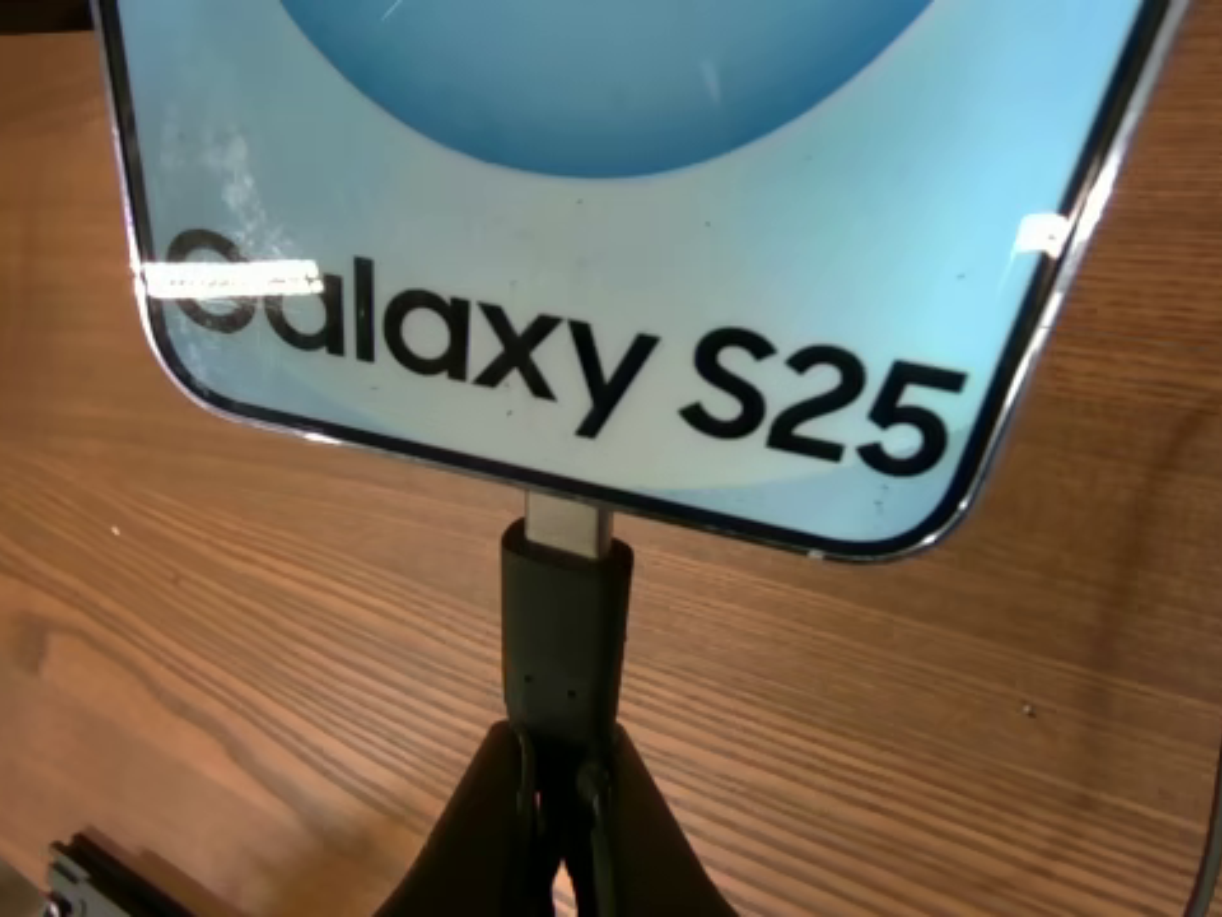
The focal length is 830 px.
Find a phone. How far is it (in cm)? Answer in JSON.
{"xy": [622, 253], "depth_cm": 5.9}
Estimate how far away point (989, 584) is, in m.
0.265
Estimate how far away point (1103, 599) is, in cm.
24.9
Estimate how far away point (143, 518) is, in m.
0.497
